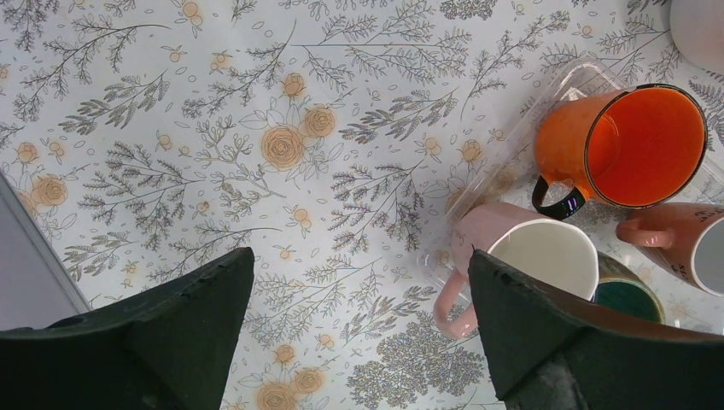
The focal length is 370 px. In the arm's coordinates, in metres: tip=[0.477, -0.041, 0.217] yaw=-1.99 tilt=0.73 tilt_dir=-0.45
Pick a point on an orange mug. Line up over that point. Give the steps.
Orange mug: pixel (621, 140)
Where the gripper would land: (355, 198)
Error right in the picture ≈ 0.241 m
Error up in the picture ≈ 0.054 m
Picture right, in the arm's axes = (cos(yaw), sin(yaw)) = (cos(-1.99), sin(-1.99)) = (-0.407, -0.913)
Picture up, in the arm's axes = (-sin(yaw), cos(yaw)) = (0.913, -0.407)
Move = error right × picture right + error up × picture up = 0.241 × (-0.407, -0.913) + 0.054 × (0.913, -0.407) = (-0.049, -0.242) m
Target = tip + move = (0.477, -0.041) + (-0.049, -0.242) = (0.428, -0.283) m
Length of the move = √((-0.049)² + (-0.242)²) = 0.247 m
Lined up to begin with (within 0.02 m)? 0.247 ≥ 0.02, so no
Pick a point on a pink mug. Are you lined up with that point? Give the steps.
Pink mug: pixel (541, 245)
Where the gripper would land: (355, 198)
Error right in the picture ≈ 0.147 m
Error up in the picture ≈ -0.031 m
Picture right, in the arm's axes = (cos(yaw), sin(yaw)) = (cos(-1.99), sin(-1.99)) = (-0.407, -0.913)
Picture up, in the arm's axes = (-sin(yaw), cos(yaw)) = (0.913, -0.407)
Move = error right × picture right + error up × picture up = 0.147 × (-0.407, -0.913) + (-0.031) × (0.913, -0.407) = (-0.088, -0.122) m
Target = tip + move = (0.477, -0.041) + (-0.088, -0.122) = (0.389, -0.163) m
Length of the move = √((-0.088)² + (-0.122)²) = 0.150 m
Lined up (within 0.02 m)? 0.150 ≥ 0.02, so no
